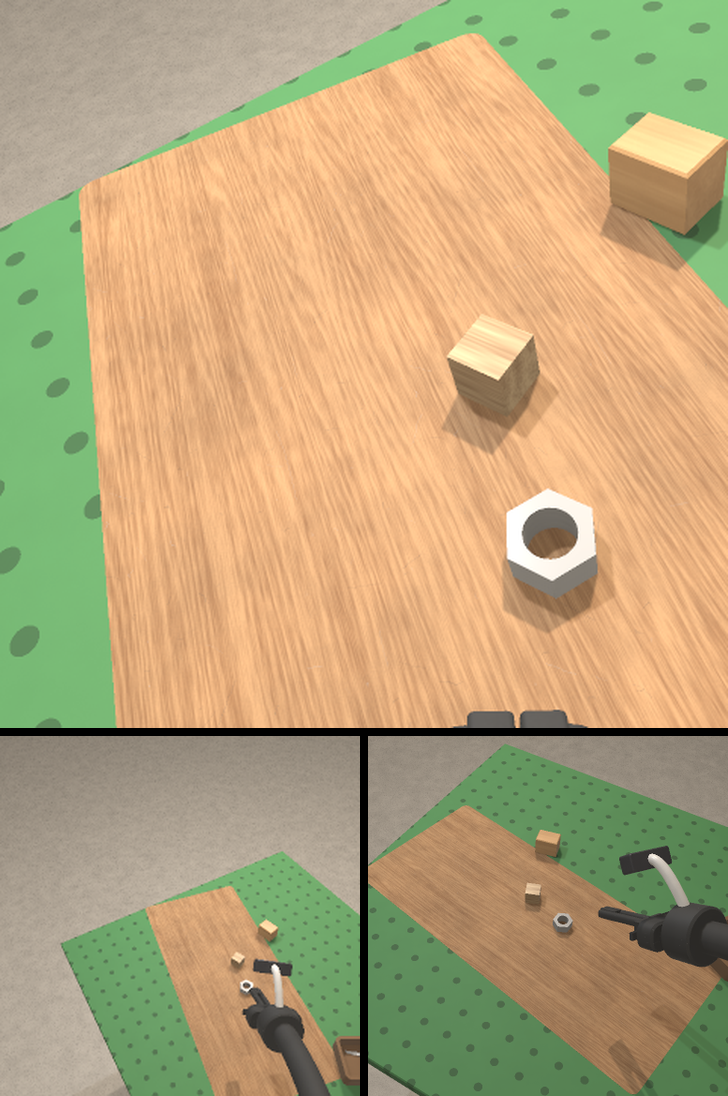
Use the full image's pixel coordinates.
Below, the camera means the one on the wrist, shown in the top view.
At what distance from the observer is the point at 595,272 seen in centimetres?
37.5

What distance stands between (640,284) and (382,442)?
14.6 centimetres

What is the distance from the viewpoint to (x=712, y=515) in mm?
283

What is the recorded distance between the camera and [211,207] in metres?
0.50

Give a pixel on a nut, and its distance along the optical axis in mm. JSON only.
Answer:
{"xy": [539, 520], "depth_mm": 293}

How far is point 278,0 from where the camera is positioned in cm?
260.6

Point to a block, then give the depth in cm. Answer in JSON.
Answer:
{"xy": [668, 172], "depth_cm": 35.3}

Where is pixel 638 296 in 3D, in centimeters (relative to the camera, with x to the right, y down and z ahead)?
(13.1, -3.2, 35.8)

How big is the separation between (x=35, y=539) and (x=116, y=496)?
0.130ft

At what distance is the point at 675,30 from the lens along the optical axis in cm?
48.5

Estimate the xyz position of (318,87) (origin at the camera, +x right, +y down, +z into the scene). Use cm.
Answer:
(-3.2, -19.7, 55.6)

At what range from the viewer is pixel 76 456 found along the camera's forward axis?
1.298 ft

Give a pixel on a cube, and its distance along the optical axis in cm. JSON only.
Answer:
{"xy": [495, 364], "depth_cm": 32.3}

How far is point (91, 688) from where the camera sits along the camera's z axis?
0.32 metres

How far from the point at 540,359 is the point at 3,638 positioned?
26.1 cm

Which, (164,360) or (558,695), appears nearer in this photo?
(558,695)

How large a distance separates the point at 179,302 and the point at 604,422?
249mm

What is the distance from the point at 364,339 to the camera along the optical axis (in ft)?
1.28
